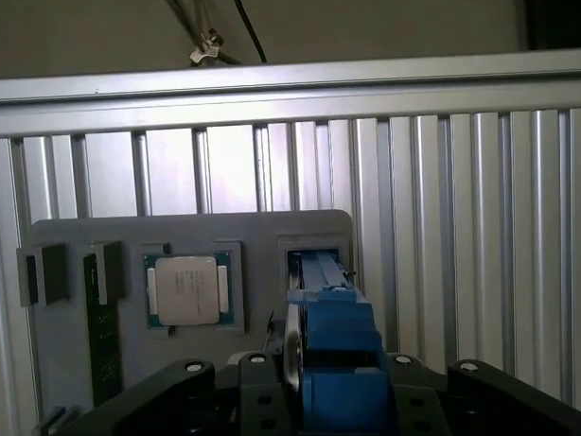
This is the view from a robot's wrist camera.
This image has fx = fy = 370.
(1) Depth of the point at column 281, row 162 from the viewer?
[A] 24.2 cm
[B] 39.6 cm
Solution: A
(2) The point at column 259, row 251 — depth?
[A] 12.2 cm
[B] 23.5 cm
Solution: B
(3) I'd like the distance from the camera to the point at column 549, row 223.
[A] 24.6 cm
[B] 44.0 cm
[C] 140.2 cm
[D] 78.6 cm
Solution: A
